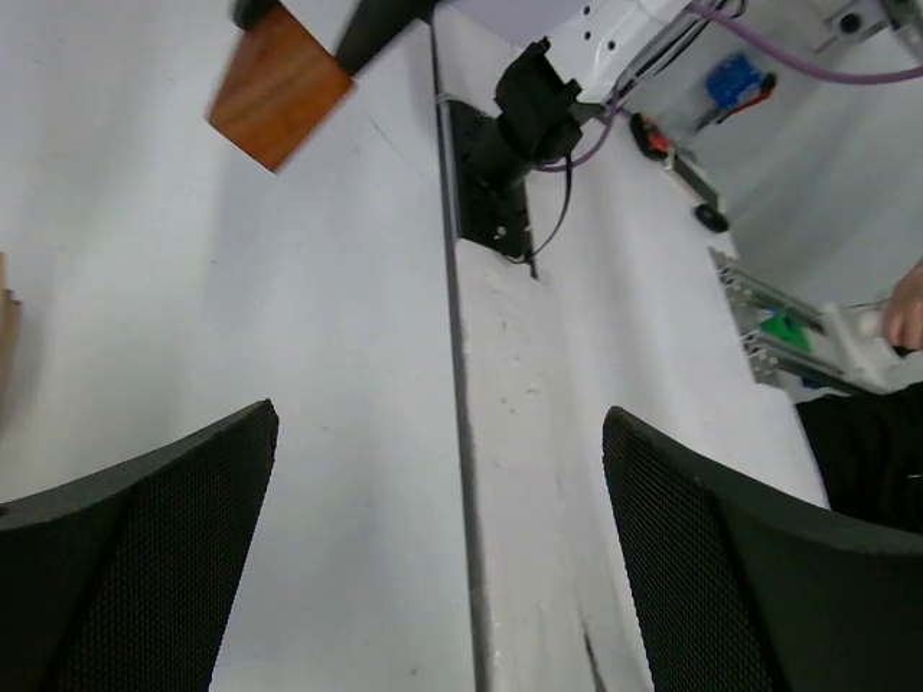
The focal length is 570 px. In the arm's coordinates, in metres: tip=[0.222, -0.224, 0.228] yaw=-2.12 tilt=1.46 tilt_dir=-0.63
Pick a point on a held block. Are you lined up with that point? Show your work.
Held block: pixel (277, 87)
Going straight down, the gripper lands at: (225, 557)
Error right in the picture ≈ -0.060 m (as if seen from straight overhead; perspective puts the point's pixel right of the landing spot)
Error up in the picture ≈ 0.099 m
Picture right, in the arm's axes = (cos(yaw), sin(yaw)) = (cos(-2.12), sin(-2.12)) = (-0.522, -0.853)
Picture up, in the arm's axes = (-sin(yaw), cos(yaw)) = (0.853, -0.522)
Move = error right × picture right + error up × picture up = -0.060 × (-0.522, -0.853) + 0.099 × (0.853, -0.522) = (0.116, 0.000) m
Goal = tip + move = (0.222, -0.224) + (0.116, 0.000) = (0.338, -0.224) m
Length of the move = √(0.116² + 0.000²) = 0.116 m
Lined up (within 0.02 m)? 0.116 ≥ 0.02, so no
